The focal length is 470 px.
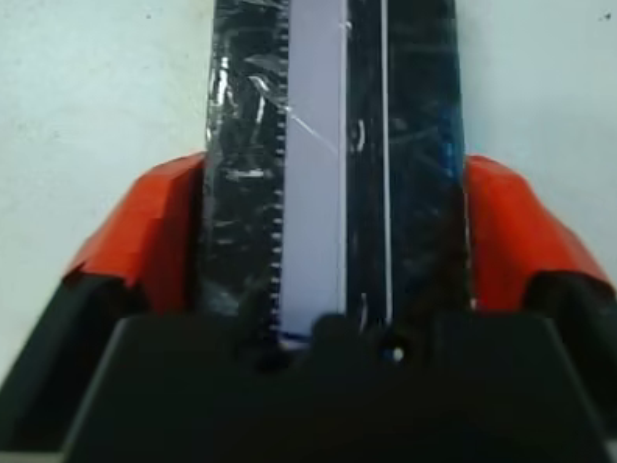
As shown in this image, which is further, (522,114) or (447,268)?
(522,114)

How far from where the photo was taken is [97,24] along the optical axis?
0.432 feet

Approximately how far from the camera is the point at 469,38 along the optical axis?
0.437 ft

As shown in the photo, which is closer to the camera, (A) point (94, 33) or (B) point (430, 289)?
(B) point (430, 289)

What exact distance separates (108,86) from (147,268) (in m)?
0.069

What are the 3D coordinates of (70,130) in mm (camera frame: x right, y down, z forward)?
(-63, -27, 127)

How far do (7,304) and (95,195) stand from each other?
0.033 meters

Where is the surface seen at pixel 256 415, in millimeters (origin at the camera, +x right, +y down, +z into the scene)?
(-5, 19, 50)

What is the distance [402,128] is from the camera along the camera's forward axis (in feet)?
0.343

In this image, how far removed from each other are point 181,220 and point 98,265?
2.3 centimetres

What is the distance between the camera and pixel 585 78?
13.2cm

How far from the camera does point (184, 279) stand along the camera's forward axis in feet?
0.334

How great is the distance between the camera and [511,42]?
13.3cm

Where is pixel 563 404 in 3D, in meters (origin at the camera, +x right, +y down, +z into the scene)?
(0.027, 0.018, 0.049)

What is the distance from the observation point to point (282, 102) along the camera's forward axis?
107 millimetres

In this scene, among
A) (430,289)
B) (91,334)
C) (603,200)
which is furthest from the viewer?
(603,200)

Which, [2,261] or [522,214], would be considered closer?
[522,214]

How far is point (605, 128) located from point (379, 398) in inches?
4.73

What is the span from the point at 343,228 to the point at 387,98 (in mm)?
32

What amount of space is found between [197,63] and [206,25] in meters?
0.012

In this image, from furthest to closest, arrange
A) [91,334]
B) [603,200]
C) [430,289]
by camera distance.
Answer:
[603,200], [430,289], [91,334]

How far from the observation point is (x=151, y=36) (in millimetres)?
131

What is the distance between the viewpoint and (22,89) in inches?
5.05
